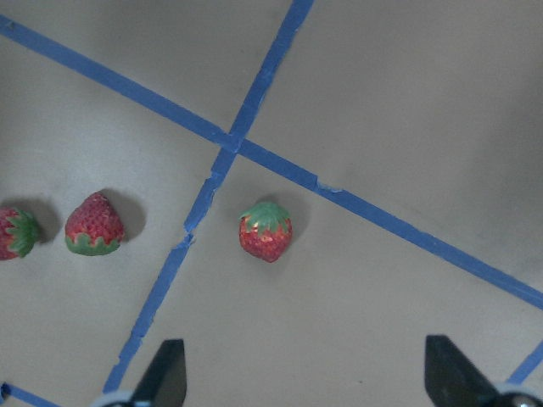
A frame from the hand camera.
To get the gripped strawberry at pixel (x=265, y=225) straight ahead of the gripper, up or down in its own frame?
up
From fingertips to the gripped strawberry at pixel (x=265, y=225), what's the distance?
~0.073 meters
